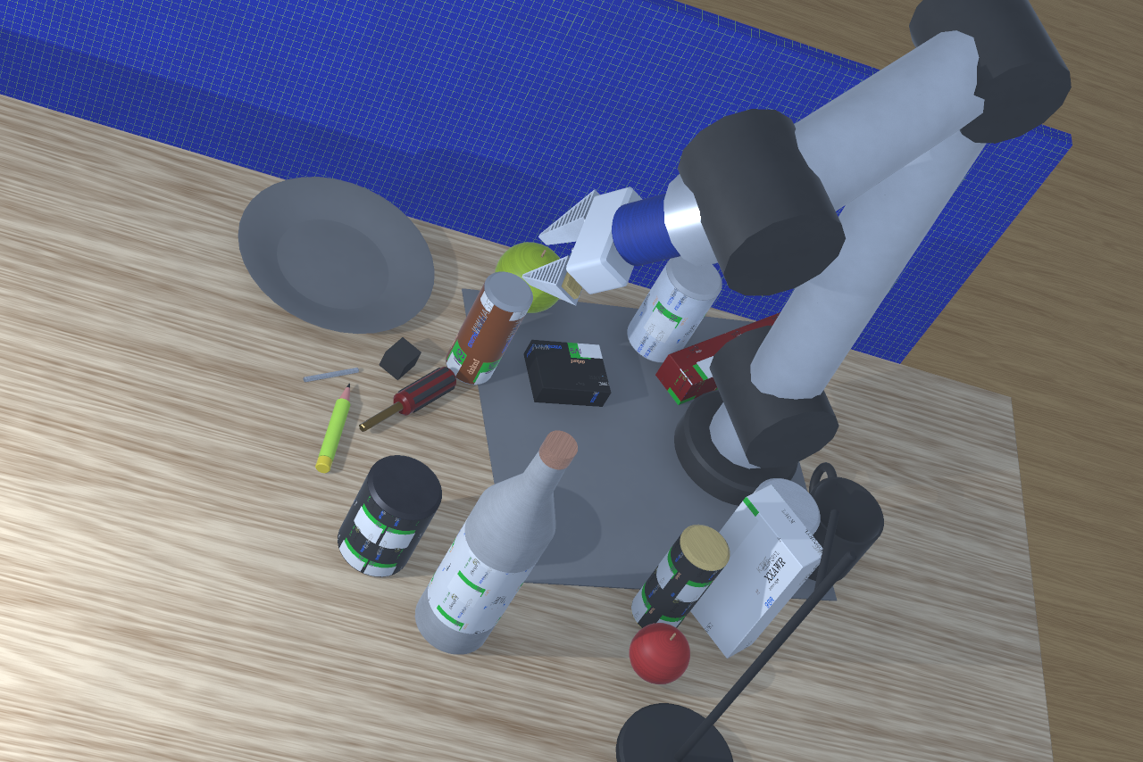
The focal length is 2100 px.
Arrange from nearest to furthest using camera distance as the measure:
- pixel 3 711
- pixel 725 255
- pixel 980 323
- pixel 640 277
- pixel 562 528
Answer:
pixel 725 255 → pixel 3 711 → pixel 562 528 → pixel 640 277 → pixel 980 323

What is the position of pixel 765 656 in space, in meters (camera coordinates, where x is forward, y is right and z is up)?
(1.877, 0.174, -0.247)

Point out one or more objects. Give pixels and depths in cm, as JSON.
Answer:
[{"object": "plate", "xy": [336, 255], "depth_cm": 227.3}, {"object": "marker", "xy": [334, 432], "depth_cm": 211.1}]

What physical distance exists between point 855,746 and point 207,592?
67.4 cm

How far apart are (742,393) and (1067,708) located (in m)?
1.27

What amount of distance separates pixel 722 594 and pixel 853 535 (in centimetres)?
23.4

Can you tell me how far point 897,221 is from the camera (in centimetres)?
195.4

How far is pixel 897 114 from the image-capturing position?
1740 millimetres

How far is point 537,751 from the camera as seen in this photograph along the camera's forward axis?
1.99 meters

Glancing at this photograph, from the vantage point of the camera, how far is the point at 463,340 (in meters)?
2.19

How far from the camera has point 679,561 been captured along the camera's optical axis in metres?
2.04

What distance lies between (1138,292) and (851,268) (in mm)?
2057

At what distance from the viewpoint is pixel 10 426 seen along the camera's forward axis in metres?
1.99

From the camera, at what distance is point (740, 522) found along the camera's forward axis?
6.742ft

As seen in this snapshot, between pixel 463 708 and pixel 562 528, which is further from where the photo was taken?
pixel 562 528

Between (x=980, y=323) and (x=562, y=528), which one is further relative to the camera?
(x=980, y=323)

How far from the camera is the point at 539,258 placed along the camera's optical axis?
2282 millimetres

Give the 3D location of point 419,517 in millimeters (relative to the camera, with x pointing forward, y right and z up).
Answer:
(1968, -143, -128)
